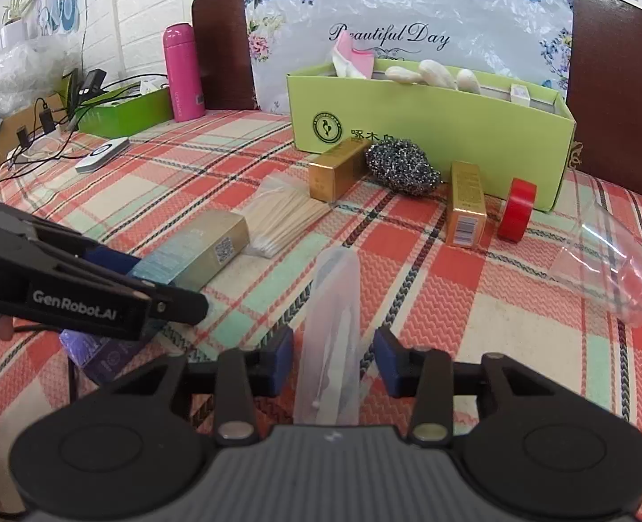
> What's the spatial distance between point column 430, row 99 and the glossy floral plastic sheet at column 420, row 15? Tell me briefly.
Roughly 19.3 centimeters in a straight line.
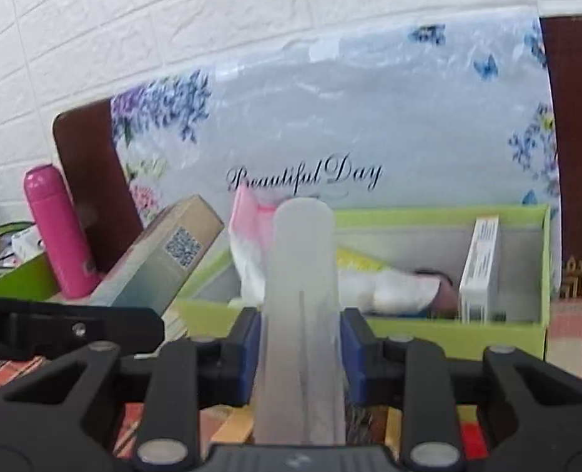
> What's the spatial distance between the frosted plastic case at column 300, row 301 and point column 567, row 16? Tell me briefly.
Roughly 31.4 centimeters in a straight line.
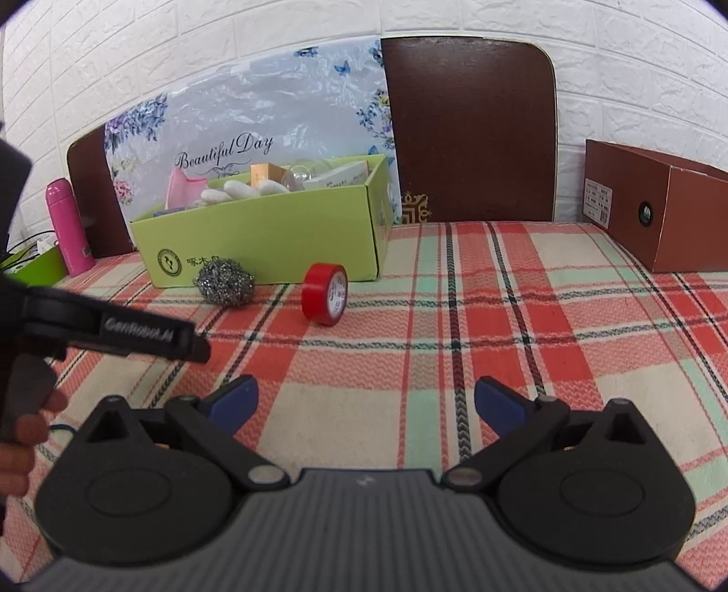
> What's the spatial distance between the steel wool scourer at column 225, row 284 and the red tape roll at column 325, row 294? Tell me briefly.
Roughly 9.5 centimeters in a straight line.
